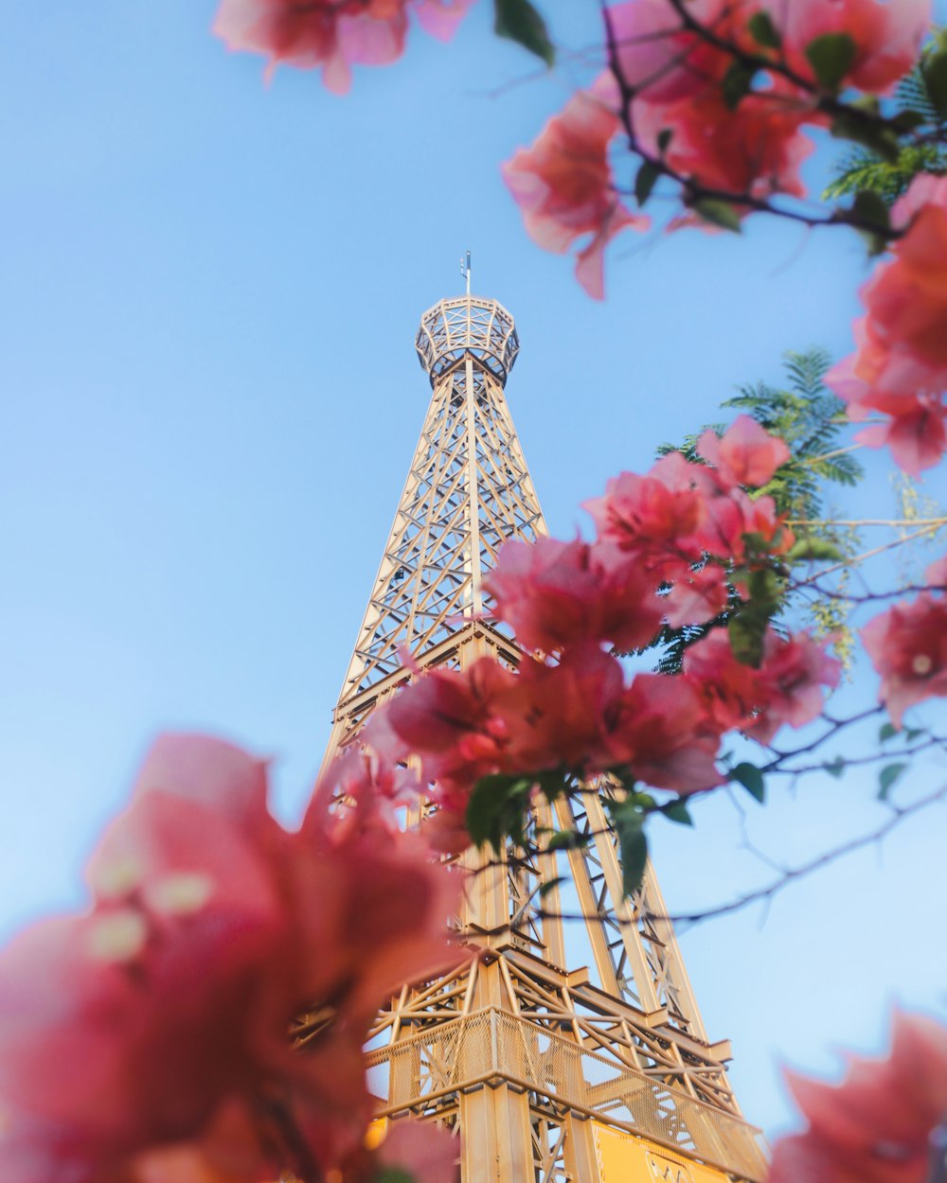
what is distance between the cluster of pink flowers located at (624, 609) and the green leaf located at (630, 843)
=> The straight-line distance between the cluster of pink flowers located at (624, 609) and the green leaf located at (630, 843) is 11.2 centimeters.
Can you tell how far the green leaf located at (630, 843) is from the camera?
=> From the lens, the green leaf located at (630, 843) is about 50.3 centimeters away.
